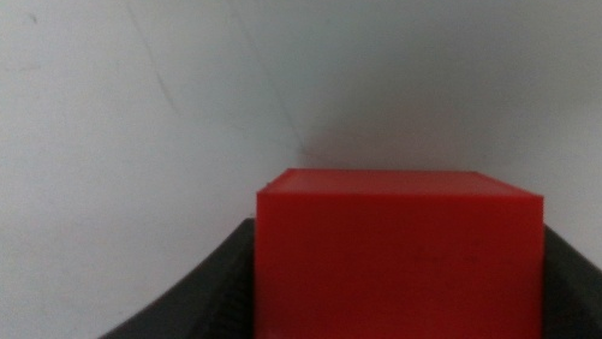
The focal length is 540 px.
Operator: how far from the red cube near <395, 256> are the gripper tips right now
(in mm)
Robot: 18 mm.
